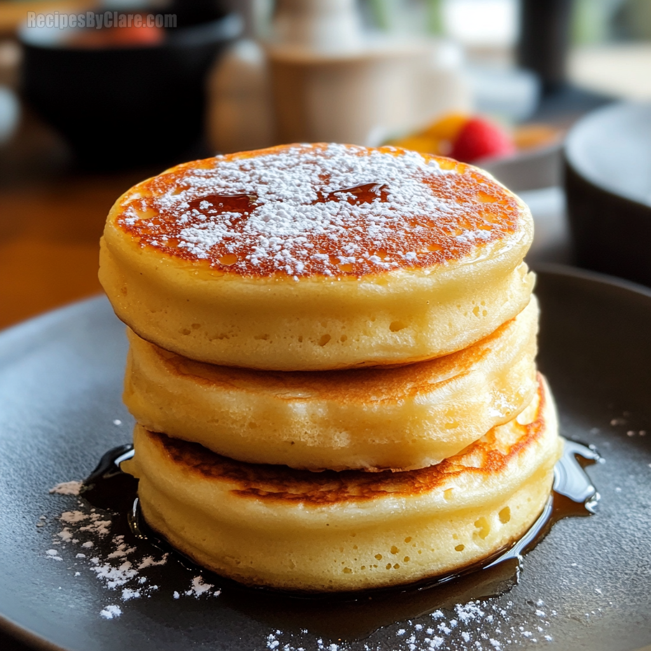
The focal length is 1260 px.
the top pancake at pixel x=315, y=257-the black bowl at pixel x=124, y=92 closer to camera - The top pancake.
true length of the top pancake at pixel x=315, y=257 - 10.1 cm.
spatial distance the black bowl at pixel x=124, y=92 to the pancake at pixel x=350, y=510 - 47.5 cm.
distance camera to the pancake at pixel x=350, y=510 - 29.8 cm.
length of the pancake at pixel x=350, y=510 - 9.7 cm.
